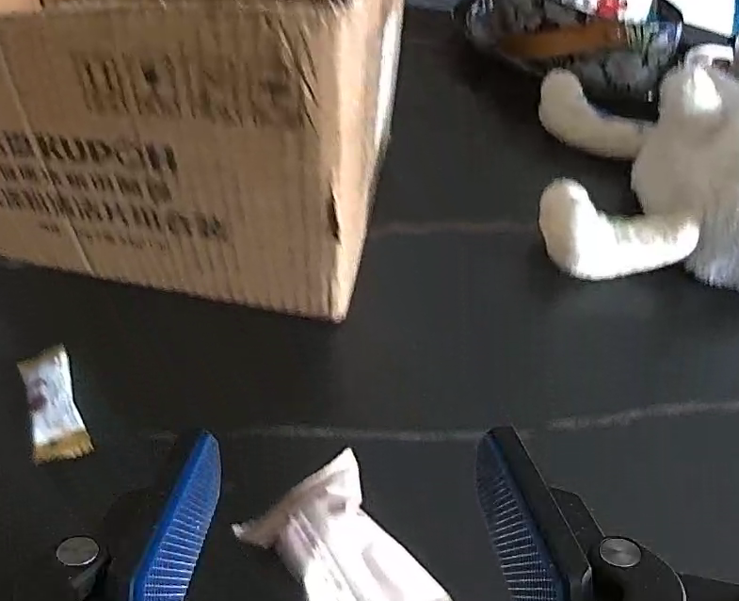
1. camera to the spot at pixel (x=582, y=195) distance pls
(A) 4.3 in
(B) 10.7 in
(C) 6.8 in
B
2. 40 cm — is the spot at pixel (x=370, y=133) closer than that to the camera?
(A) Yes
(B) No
A
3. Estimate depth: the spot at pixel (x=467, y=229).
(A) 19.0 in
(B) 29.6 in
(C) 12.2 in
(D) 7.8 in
C
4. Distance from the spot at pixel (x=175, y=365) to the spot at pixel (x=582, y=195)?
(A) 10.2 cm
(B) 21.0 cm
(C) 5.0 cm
B
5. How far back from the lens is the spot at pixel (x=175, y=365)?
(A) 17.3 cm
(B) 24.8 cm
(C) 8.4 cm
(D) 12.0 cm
B
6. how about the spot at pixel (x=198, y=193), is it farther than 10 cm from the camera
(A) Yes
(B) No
A
